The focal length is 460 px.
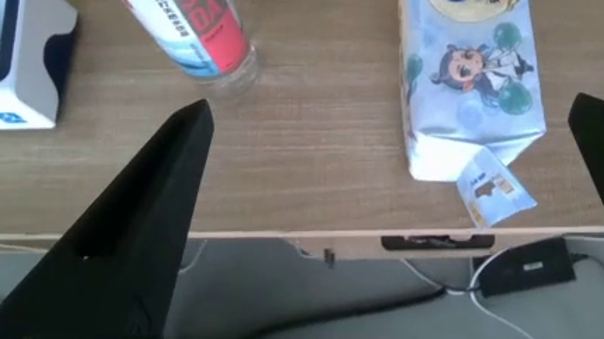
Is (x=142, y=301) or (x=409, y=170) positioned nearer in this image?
(x=142, y=301)

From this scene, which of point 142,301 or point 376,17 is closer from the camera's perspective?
point 142,301

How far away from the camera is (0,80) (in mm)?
352

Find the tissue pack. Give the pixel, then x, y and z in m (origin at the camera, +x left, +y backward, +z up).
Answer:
[467, 39], at (-0.111, -0.291, 0.087)

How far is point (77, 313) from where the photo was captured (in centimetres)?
7.3

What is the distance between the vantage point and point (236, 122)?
0.391 meters

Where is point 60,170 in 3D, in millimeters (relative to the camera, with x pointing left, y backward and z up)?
(194, -395, 1)

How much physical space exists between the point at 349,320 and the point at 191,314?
0.383m

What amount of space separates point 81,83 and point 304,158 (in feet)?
0.678

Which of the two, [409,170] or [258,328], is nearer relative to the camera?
[409,170]

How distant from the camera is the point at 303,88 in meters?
0.393

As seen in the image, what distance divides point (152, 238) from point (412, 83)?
0.237 m

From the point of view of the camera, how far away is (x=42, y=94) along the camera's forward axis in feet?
1.246

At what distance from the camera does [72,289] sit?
0.076 metres

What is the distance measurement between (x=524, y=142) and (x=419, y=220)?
0.109 m

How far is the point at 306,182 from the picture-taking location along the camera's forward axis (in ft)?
1.219

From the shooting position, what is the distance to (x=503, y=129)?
0.267m

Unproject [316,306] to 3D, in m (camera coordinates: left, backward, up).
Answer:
(-0.039, -1.140, -0.330)
